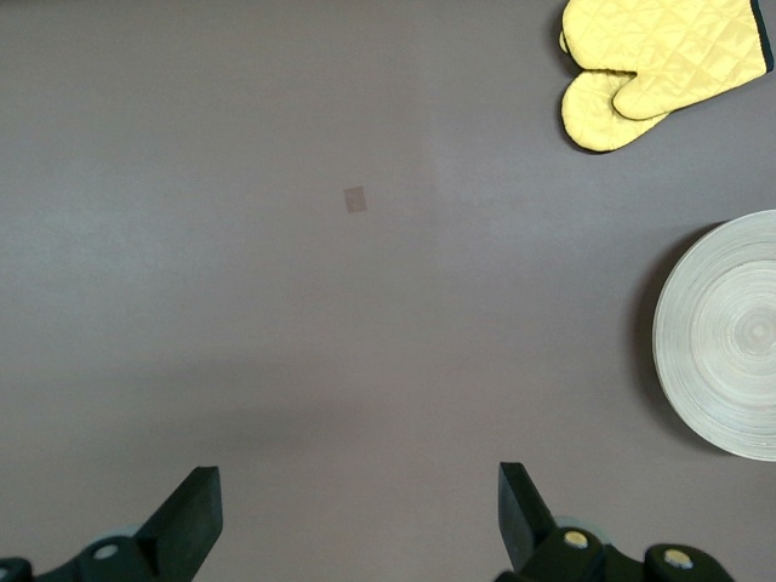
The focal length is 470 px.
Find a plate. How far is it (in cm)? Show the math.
Location: (715, 315)
Endpoints: (714, 229), (714, 444)
Size in pixels = 444 − 229 = 215 px
Real size ≈ 25.6 cm
Distance from the camera = focal length × real size ÷ size in pixels = 470 × 25.6 ÷ 215 = 56.0 cm
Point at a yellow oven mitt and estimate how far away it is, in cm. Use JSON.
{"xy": [688, 51], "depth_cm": 54.5}
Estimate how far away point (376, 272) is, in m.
0.582
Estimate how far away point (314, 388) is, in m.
0.589
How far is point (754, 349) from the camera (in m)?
0.574
